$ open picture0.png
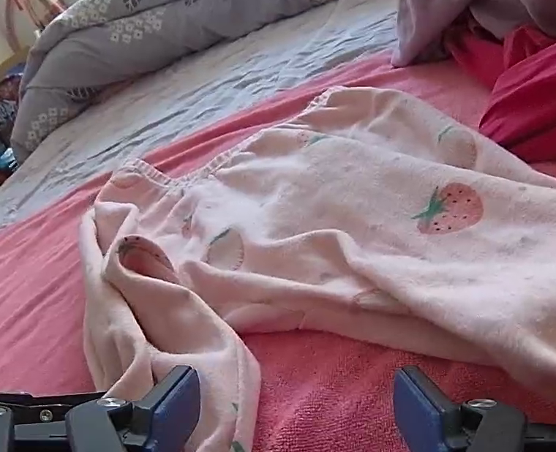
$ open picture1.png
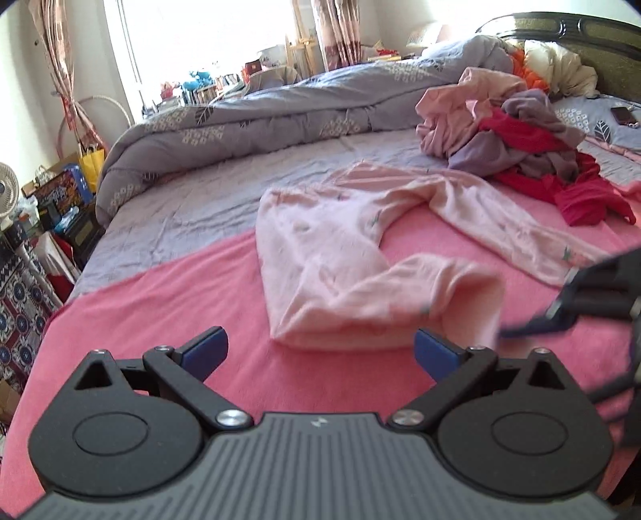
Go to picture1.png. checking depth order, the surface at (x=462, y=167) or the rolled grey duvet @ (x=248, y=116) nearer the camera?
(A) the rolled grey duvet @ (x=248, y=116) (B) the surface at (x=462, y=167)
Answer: B
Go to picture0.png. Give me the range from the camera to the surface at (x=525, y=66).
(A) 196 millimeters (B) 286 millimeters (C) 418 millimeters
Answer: B
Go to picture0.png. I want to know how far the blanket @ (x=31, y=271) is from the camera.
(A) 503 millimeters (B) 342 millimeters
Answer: A
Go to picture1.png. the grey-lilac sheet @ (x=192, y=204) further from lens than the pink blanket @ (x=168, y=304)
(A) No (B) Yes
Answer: B
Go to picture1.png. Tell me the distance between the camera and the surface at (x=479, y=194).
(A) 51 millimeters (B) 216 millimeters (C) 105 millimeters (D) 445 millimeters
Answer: D
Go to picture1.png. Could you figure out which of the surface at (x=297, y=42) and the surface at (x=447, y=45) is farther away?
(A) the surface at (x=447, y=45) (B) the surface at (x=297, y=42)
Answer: B
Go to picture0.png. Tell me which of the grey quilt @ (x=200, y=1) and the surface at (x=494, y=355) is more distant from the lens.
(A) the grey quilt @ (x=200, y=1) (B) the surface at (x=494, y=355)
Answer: A
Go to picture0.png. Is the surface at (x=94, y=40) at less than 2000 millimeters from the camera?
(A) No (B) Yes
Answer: B
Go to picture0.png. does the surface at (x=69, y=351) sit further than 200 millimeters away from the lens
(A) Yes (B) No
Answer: A
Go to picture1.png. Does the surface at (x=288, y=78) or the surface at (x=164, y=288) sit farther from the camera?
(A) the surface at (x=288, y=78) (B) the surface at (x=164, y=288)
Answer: A
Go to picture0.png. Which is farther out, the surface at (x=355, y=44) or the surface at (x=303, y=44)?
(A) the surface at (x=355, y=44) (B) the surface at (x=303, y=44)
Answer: B
